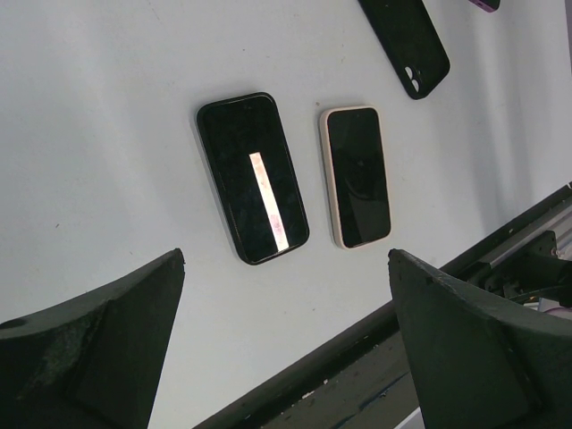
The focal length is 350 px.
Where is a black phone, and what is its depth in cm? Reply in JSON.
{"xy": [252, 177], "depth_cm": 31.9}
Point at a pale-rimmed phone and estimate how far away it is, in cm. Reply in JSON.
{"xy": [357, 175], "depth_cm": 37.5}
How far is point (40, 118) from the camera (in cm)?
24.9
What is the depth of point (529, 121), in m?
0.54
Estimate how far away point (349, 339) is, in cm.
40.4
